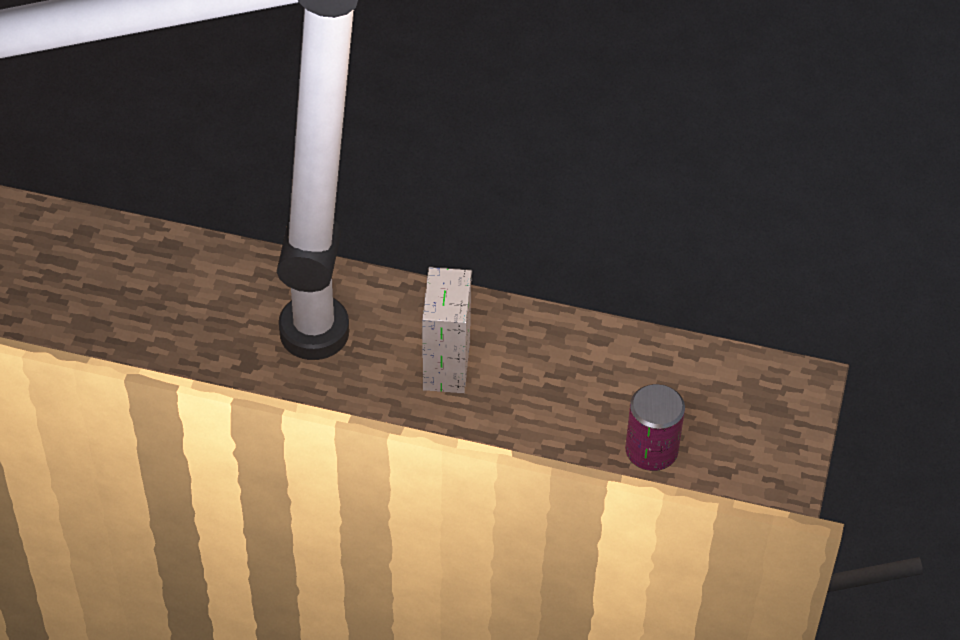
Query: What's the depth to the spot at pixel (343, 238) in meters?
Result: The camera is 4.18 m from the spot at pixel (343, 238).
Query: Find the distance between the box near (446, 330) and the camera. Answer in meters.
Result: That's 3.10 m.
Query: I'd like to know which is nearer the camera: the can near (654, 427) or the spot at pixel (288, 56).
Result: The can near (654, 427) is closest.
